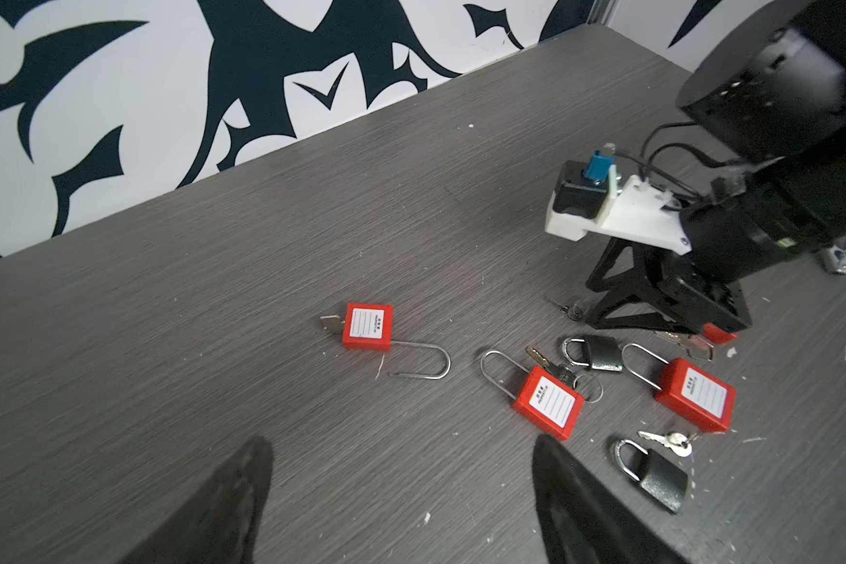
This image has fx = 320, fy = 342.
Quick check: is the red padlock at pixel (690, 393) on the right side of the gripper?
Yes
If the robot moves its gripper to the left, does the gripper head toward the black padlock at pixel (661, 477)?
No
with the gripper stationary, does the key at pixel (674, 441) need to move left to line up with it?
Yes
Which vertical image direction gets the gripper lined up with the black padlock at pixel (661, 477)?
Down
